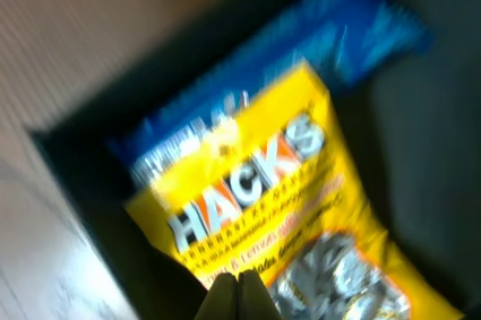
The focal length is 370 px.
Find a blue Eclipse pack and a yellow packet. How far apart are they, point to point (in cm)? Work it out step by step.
Blue Eclipse pack: pixel (342, 29), depth ~ 16.5 cm
Yellow packet: pixel (256, 206), depth ~ 17.3 cm
Difference in the image plane ~ 8.9 cm
Depth difference = 17.3 - 16.5 = 0.8 cm
Straight-line distance = sqrt(difference in the image plane**2 + depth difference**2) = sqrt(8.9**2 + 0.8**2) = 8.9 cm
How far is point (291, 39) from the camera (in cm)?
16.9
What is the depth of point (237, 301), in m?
0.078
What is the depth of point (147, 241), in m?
0.190
